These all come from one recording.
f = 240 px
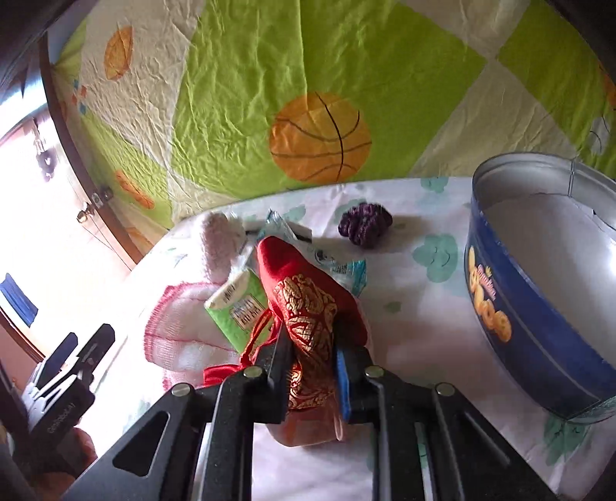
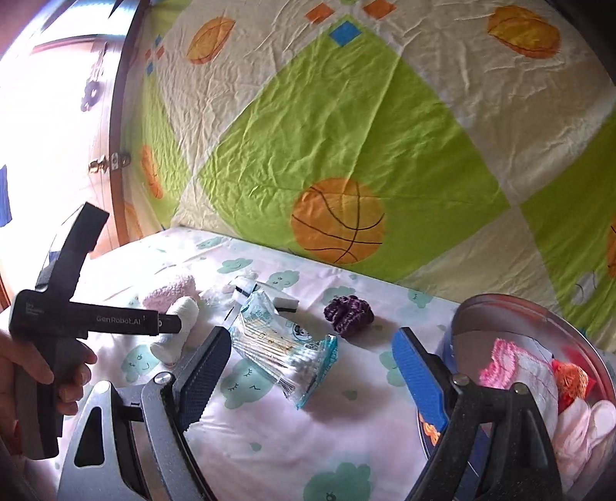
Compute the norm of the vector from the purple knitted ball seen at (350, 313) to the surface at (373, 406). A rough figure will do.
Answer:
They're about 11 cm apart.
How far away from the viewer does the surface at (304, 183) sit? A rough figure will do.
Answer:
Its depth is about 33 cm.
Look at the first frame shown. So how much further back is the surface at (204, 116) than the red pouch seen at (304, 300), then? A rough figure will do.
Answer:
It's 19 cm deeper.
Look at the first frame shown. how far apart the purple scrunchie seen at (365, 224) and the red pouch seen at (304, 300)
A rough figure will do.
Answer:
Best guess: 14 cm.
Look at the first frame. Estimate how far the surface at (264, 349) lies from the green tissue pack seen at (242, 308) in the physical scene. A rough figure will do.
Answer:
Close to 8 cm.
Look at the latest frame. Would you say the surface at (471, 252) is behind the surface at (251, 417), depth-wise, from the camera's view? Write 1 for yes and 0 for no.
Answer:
1
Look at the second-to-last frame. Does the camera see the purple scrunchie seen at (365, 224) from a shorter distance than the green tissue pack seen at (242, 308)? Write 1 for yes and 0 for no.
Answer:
0
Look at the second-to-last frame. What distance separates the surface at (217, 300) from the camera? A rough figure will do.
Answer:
The surface at (217, 300) sits about 17 cm away.
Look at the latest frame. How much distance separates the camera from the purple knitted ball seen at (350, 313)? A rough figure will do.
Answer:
Roughly 25 cm.
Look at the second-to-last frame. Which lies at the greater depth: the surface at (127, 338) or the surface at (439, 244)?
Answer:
I'd go with the surface at (127, 338).
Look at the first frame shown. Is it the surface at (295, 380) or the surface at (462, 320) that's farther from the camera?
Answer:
The surface at (462, 320) is the farther one.
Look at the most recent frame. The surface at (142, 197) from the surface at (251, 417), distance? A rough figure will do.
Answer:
Estimated: 79 cm.
